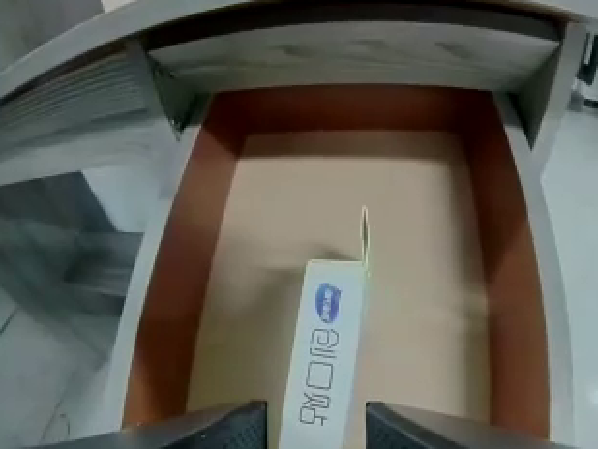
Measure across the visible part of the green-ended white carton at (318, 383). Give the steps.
Real size ≈ 2.5 cm
Edge pixels: (286, 378), (353, 389)
Apparent size = √((353 − 286)² + (389 − 378)²) = 68 px
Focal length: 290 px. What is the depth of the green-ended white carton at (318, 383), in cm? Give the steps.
Depth = focal length × real size / apparent size = 290 × 2.5 / 68 = 10.7 cm
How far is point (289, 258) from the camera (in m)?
0.183
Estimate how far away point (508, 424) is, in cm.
11.4
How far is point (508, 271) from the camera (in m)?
0.132
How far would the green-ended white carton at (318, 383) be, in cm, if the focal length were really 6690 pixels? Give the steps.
Depth = focal length × real size / apparent size = 6690 × 2.5 / 68 = 246.0 cm
